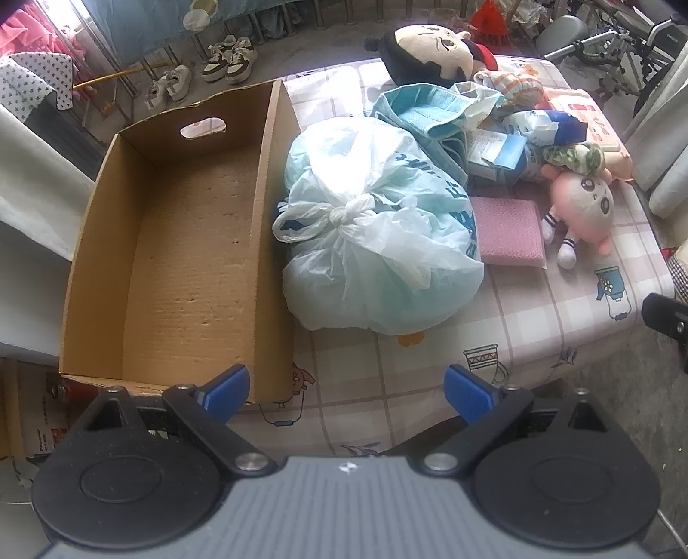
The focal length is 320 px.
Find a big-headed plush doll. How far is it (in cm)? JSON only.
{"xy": [430, 51], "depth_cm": 34.1}
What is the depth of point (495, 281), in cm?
35.3
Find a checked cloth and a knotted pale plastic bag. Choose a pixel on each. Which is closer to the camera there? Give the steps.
Checked cloth: pixel (537, 310), depth ≈ 33.8 cm
Knotted pale plastic bag: pixel (379, 232), depth ≈ 22.7 cm
Comparison: 22.7 < 33.8
Closer: knotted pale plastic bag
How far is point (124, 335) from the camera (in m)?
0.388
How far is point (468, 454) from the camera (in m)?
0.063
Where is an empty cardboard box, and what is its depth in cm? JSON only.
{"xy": [185, 240], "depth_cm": 41.6}
